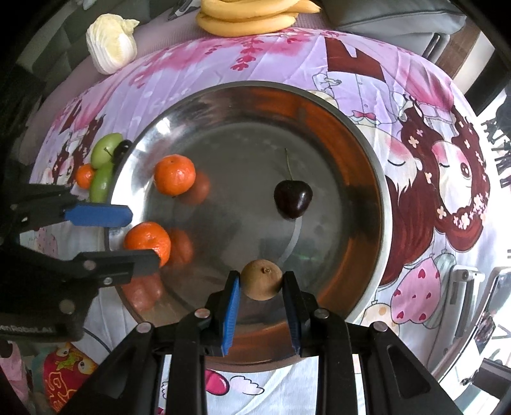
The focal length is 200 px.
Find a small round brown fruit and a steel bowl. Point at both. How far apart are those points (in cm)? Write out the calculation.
Small round brown fruit: pixel (261, 277), depth ≈ 10.7 cm
Steel bowl: pixel (235, 130), depth ≈ 17.0 cm
Gap across the image ≈ 12.0 cm
Depth gap = 17.0 − 10.7 = 6.3 cm
Straight-line distance = √(gap across the image² + depth gap²) = √(12.0² + 6.3²) = 13.6 cm
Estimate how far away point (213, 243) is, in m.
0.16
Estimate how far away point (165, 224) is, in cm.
16.5
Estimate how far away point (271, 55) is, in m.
0.19
